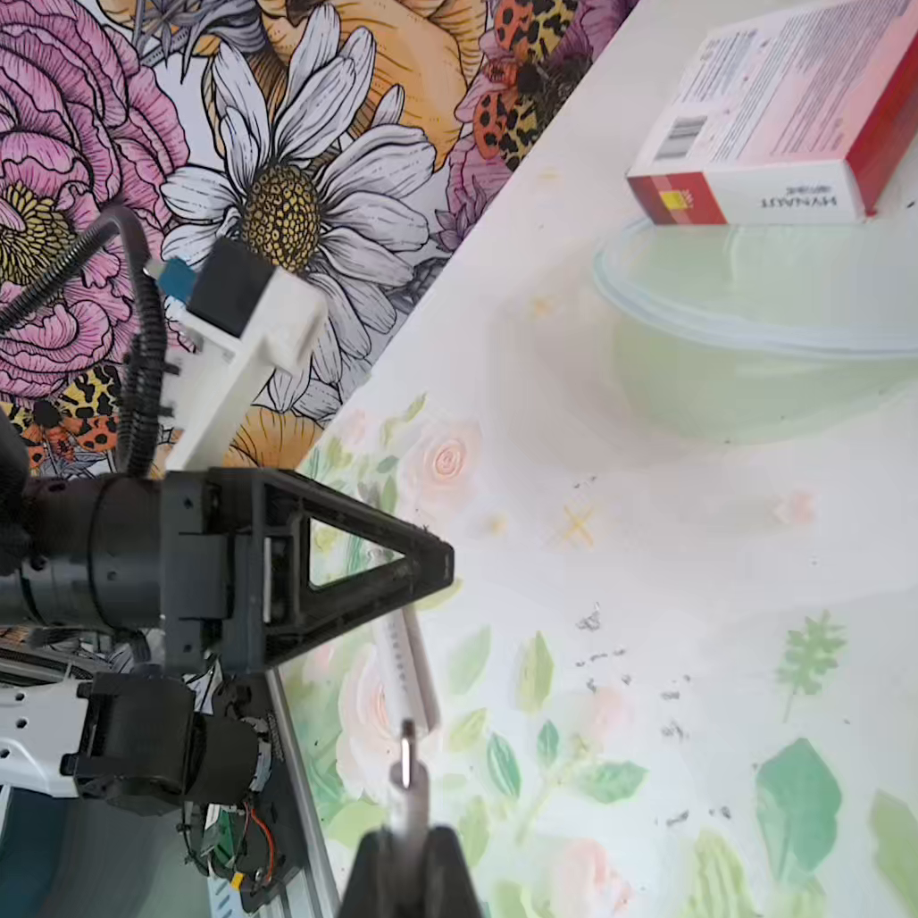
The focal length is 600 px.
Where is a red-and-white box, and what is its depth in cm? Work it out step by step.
Location: (781, 136)
Edges: (778, 12), (837, 222)
Size in the image = sqrt((837 - 778)^2 + (222 - 12)^2) = 218 px
Real size ≈ 12.7 cm
Depth = focal length * real size / size in the image = 600 * 12.7 / 218 = 35.0 cm
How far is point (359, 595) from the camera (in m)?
0.221
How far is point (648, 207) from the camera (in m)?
0.401
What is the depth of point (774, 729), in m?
0.268
